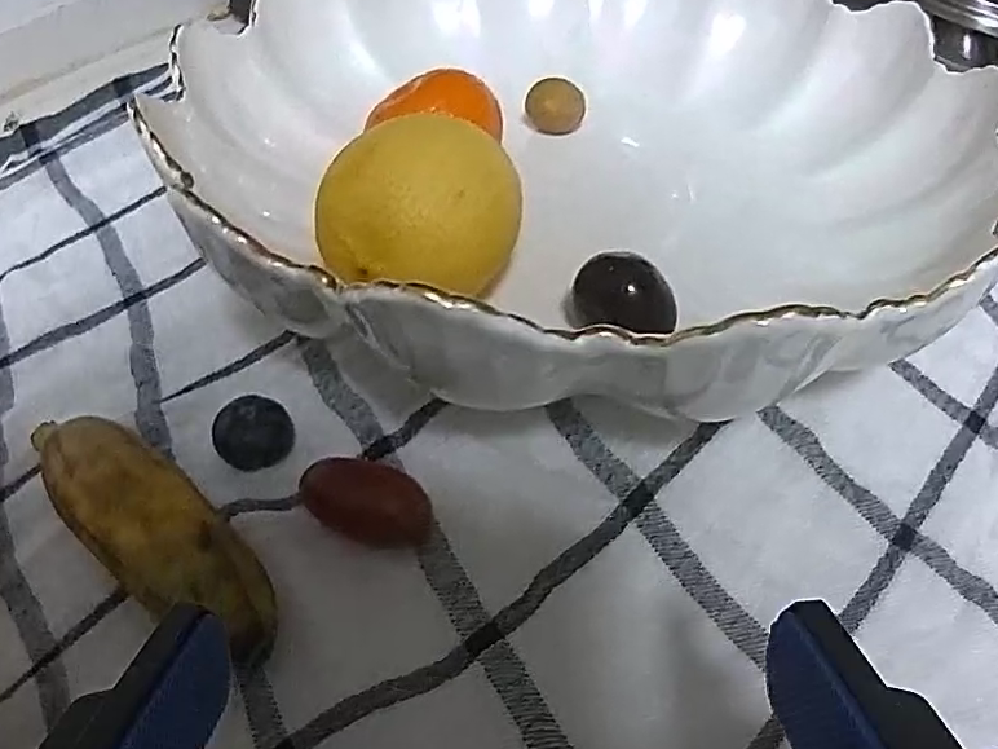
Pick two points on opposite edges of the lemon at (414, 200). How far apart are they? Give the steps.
True span ≈ 5.4 cm
Edge pixels: (318, 190), (521, 213)
Span in pixels = sqrt((521 - 318)^2 + (213 - 190)^2) = 204 px
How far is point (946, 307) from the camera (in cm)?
15.1
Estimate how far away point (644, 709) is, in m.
0.155
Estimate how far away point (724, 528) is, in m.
0.185
